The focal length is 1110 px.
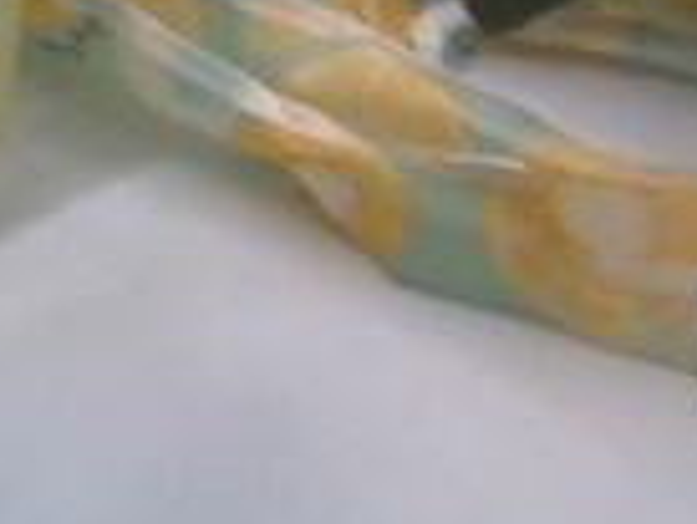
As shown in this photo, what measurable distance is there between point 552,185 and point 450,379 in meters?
0.044

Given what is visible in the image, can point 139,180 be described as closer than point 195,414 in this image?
No

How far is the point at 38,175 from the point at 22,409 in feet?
0.256

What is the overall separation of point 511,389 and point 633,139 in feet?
0.397

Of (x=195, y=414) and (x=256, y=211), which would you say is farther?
(x=256, y=211)

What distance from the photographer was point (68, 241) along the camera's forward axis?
245mm

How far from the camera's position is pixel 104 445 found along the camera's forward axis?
0.659 feet

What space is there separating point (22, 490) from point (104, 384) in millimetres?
31

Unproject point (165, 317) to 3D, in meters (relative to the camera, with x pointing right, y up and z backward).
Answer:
(-0.039, -0.012, -0.232)

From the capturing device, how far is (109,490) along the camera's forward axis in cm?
19.3

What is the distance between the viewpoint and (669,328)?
250 mm

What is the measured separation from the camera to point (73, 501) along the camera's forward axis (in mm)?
189

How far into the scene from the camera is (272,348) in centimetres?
23.2

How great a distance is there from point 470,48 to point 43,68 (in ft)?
0.455

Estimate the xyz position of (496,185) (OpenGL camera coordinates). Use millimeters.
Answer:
(29, 16, -242)

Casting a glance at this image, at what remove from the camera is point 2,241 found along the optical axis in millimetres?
239

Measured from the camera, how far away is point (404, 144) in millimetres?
256

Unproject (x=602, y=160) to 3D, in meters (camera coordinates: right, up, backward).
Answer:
(0.051, 0.022, -0.246)

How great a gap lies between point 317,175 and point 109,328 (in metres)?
0.062

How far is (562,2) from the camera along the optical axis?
0.351 m
